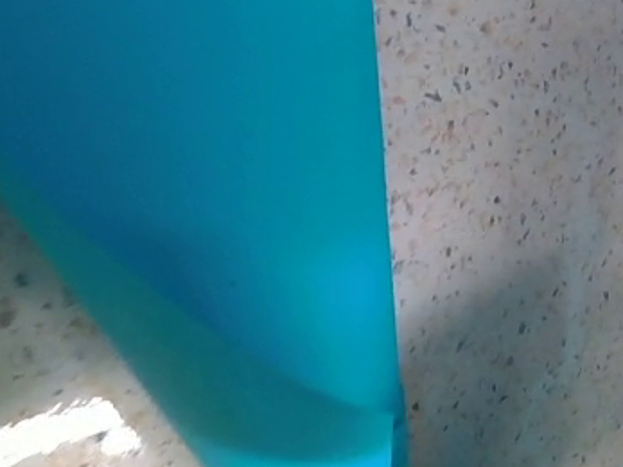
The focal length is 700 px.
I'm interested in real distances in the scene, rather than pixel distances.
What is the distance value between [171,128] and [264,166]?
2.0 cm

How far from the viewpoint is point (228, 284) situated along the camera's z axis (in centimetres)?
12.8

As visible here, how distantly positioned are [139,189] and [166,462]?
2.03 inches

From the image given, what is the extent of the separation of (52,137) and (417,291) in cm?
9.2

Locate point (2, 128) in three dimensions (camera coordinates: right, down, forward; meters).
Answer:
(-0.042, -0.014, 0.100)

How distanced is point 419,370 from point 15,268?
0.337ft

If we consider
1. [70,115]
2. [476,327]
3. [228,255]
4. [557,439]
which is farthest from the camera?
[557,439]

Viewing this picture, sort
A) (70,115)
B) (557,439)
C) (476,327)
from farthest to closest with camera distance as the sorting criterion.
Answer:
(557,439)
(476,327)
(70,115)

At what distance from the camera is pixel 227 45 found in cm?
12.0

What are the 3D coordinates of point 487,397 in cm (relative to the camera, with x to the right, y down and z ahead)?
(5.1, 4.8, 19.8)

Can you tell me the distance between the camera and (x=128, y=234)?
0.114m

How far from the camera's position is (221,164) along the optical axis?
0.124 metres

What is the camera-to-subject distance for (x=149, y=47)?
11.2cm

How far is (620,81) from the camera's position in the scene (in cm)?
21.0

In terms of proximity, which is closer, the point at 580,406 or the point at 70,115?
the point at 70,115

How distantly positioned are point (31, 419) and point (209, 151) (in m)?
0.052

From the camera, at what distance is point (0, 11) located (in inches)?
3.84

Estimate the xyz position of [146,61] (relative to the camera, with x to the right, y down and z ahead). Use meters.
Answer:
(-0.025, -0.026, 0.112)

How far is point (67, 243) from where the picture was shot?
0.109m

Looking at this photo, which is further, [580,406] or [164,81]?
[580,406]

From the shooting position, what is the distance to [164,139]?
0.380 ft

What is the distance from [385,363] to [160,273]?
65mm
